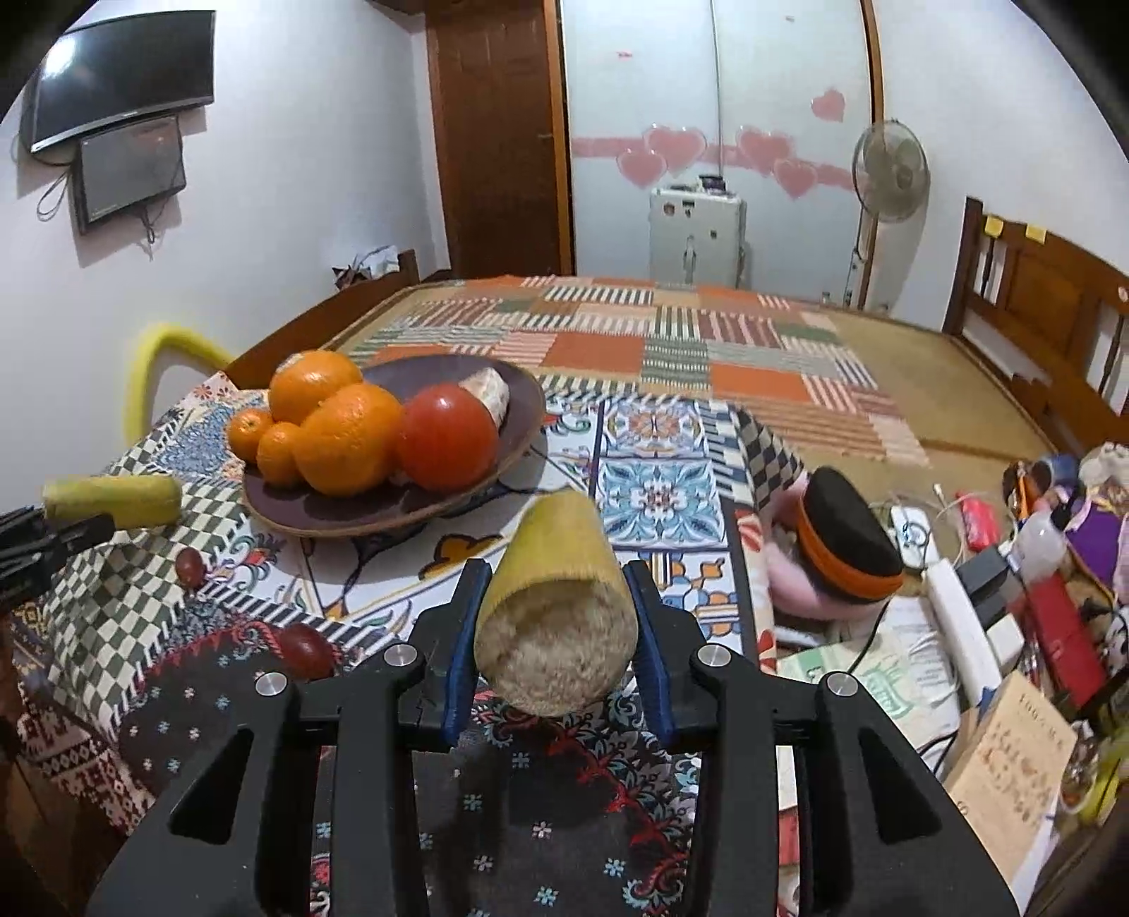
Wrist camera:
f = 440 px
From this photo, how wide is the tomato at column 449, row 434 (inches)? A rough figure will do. Roughly 2 in.
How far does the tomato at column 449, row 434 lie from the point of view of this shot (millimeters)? Roughly 180 mm.
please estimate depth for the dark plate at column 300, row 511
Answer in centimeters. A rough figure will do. Roughly 21 cm.
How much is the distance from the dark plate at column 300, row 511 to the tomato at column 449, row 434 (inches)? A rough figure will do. Roughly 4 in.
